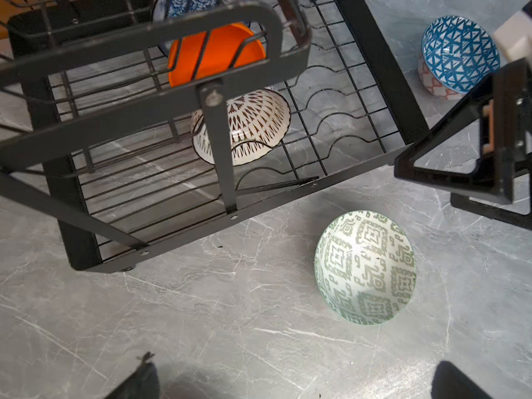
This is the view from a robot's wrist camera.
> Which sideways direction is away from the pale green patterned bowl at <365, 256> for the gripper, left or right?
left
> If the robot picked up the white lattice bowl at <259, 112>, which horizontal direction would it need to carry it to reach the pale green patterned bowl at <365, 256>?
right
